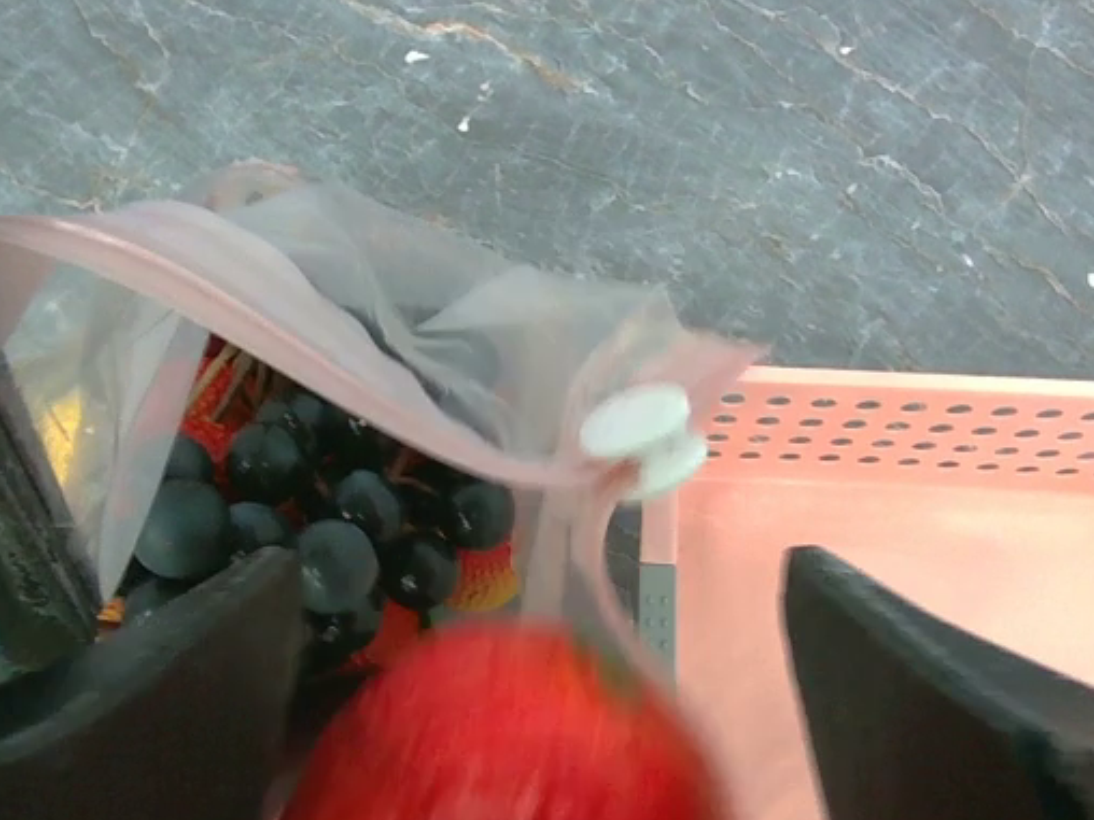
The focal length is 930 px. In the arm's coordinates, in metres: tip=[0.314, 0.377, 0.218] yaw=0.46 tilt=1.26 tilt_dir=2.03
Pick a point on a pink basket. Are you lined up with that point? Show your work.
Pink basket: pixel (1054, 504)
Where the gripper would land if lowered vertically: (542, 711)
Offset right in the picture: about 0.199 m
Offset up in the picture: about 0.078 m
Picture right, in the arm's axes = (cos(yaw), sin(yaw)) = (cos(0.46), sin(0.46)) = (0.896, 0.444)
Picture up, in the arm's axes = (-sin(yaw), cos(yaw)) = (-0.444, 0.896)
Move = offset right * picture right + offset up * picture up = 0.199 * (0.896, 0.444) + 0.078 * (-0.444, 0.896) = (0.144, 0.158) m
Target = tip + move = (0.314, 0.377) + (0.144, 0.158) = (0.458, 0.535) m
Length of the move = sqrt(0.144^2 + 0.158^2) = 0.214 m
Lined up (within 0.02 m)? 0.214 >= 0.02, so no
